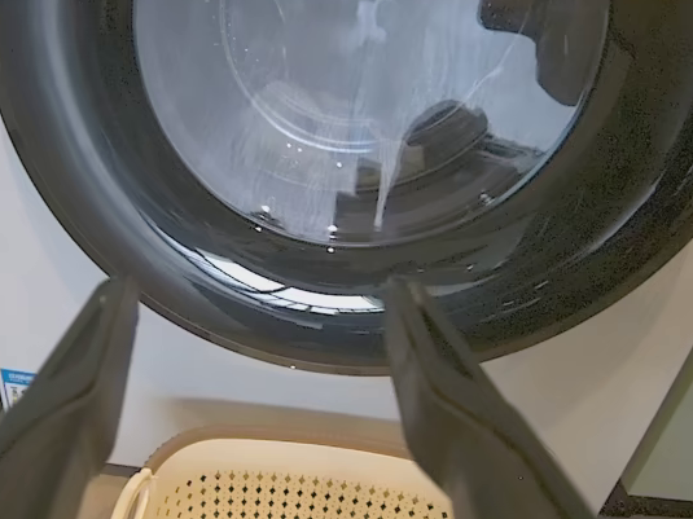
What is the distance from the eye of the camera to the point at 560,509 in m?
0.066

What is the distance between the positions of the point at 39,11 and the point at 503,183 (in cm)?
33.3

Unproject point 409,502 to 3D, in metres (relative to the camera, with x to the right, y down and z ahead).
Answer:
(0.054, 0.214, 0.588)

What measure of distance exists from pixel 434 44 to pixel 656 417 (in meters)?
0.388

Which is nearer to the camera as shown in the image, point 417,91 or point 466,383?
point 466,383

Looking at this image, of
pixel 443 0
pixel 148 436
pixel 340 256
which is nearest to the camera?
pixel 443 0

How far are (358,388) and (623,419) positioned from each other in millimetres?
233

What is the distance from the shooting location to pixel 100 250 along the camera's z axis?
0.463m

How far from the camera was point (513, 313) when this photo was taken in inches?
18.79

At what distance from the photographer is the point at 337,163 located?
1.553ft

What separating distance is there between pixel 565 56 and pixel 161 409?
45.9 centimetres

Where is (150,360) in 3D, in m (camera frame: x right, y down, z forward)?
(-0.177, 0.092, 0.566)

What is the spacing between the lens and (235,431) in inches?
22.38

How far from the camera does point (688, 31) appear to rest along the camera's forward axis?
1.245ft

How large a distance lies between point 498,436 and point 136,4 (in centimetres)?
41.2

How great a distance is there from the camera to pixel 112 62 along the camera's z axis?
41.4cm

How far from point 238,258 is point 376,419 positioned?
0.714ft

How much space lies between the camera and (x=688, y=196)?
42.2 cm

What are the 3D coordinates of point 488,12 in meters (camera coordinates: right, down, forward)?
(0.092, -0.159, 0.409)

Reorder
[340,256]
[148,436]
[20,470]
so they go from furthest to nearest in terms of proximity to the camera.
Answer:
[148,436] → [340,256] → [20,470]

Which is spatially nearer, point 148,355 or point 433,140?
point 433,140

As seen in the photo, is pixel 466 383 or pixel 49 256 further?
pixel 49 256

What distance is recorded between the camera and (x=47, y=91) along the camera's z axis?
0.395 m
